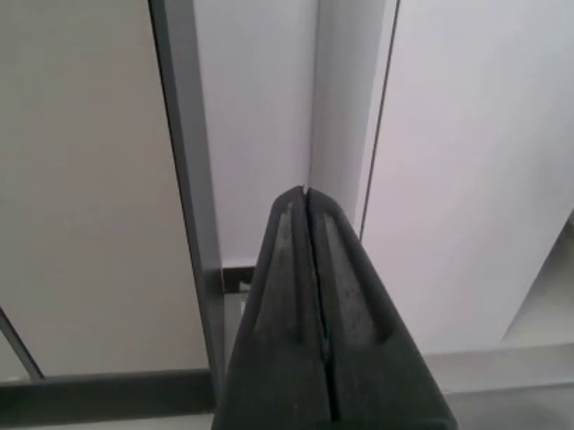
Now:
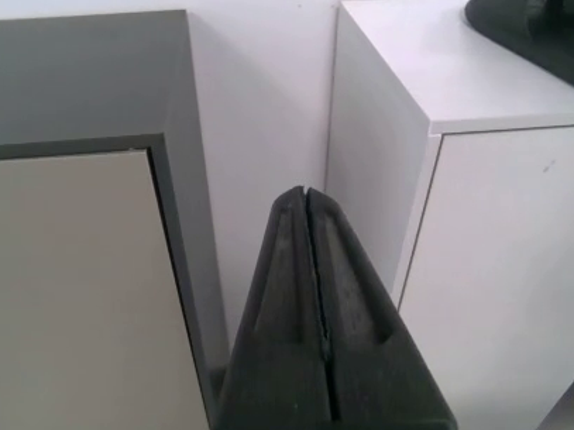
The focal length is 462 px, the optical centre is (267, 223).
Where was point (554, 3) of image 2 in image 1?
out of view
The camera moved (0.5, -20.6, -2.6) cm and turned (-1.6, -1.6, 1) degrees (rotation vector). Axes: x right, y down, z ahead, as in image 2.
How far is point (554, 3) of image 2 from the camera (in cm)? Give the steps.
Same point in image 1: out of view, so can't triangulate
Depth by eye ≈ 39.4 cm
